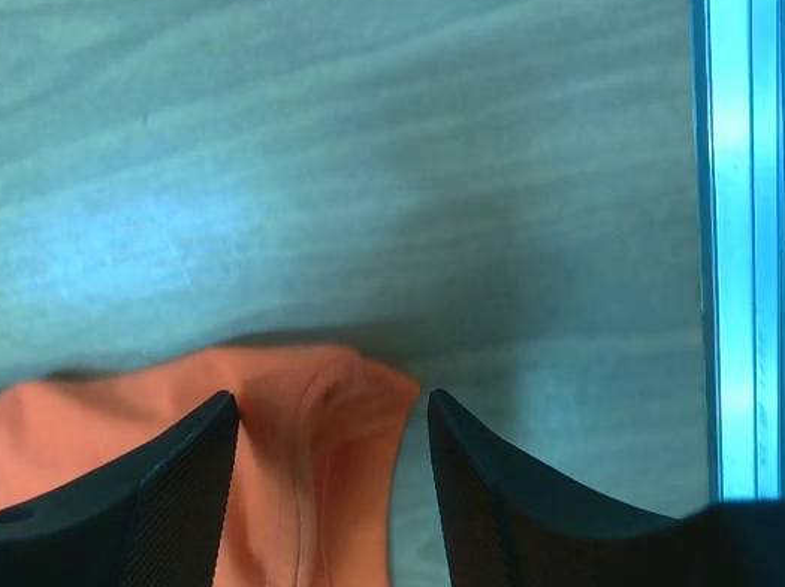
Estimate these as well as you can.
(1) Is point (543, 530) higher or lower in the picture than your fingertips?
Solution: lower
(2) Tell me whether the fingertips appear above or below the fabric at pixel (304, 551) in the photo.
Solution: above
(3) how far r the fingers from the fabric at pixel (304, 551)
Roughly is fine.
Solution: 2 in
